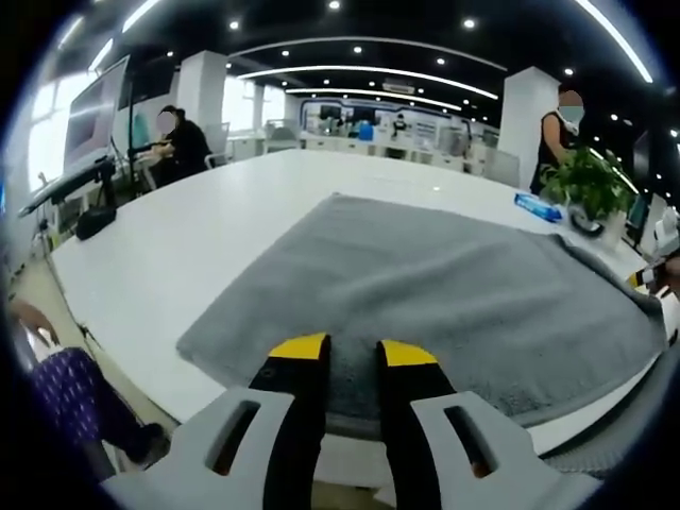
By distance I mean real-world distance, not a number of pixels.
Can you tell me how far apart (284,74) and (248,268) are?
6434mm

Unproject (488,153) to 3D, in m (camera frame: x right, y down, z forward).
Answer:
(1.577, -1.048, 2.063)

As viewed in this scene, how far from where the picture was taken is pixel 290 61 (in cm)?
373.6

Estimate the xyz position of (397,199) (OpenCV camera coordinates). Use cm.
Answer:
(8.9, -8.6, 40.5)

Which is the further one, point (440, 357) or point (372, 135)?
point (372, 135)

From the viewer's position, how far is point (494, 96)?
3.60 metres

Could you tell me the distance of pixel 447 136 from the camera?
3008 mm

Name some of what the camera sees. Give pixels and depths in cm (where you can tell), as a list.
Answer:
- potted plant (590, 187)
- smooth white table (202, 234): 22.2 cm
- blue packet (537, 207): 50.8 cm
- soft grey towel (446, 286): 18.1 cm

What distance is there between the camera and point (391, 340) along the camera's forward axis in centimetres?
12.7

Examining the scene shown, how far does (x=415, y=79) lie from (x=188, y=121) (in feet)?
16.52

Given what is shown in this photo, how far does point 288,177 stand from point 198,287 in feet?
1.29

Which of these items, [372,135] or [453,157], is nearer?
[453,157]

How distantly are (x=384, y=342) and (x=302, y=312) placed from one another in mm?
58

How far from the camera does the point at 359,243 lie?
235mm

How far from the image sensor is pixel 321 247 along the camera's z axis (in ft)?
0.73

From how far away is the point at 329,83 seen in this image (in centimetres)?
498.3

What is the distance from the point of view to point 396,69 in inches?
154.06

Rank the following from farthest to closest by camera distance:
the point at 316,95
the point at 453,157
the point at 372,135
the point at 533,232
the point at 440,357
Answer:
1. the point at 316,95
2. the point at 372,135
3. the point at 453,157
4. the point at 533,232
5. the point at 440,357
